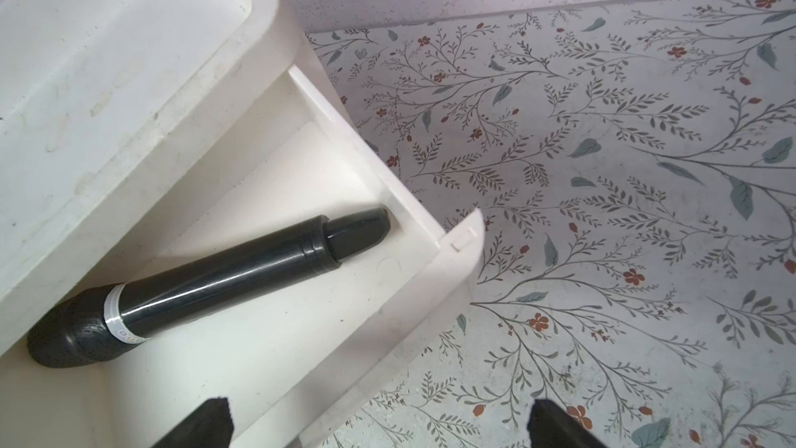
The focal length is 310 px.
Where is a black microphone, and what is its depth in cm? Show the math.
Position in the image: (96, 325)
Endpoints: (27, 348), (390, 227)
Span in the image = sqrt((390 - 27)**2 + (348 - 227)**2) = 383 px
True span ~ 23.0 cm
Depth = focal length * true span / span in the image = 310 * 23.0 / 383 = 18.6 cm
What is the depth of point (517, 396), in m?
0.28
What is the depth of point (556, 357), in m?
0.28
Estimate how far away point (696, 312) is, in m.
0.26
